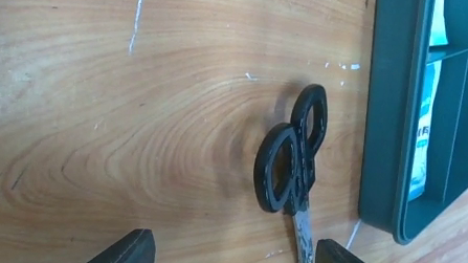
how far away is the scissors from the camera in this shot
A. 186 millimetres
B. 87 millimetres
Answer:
A
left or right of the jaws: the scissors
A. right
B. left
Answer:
A
